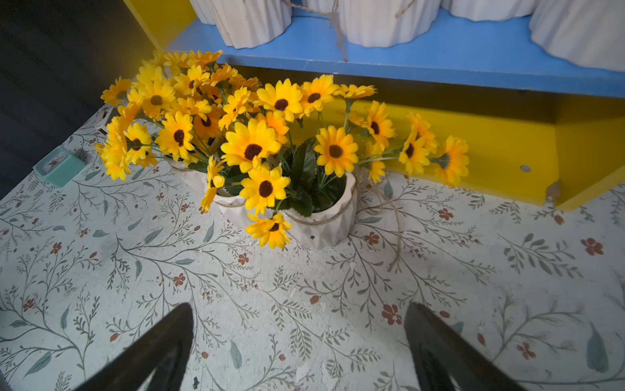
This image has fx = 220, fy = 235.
Question: Would turning the camera left reduce the error in centring the blue board at x=472, y=53?
Answer: no

Question: With pixel x increasing to the right, is the blue board at x=472, y=53's x-coordinate minus the image centre's x positive or negative?
Answer: positive

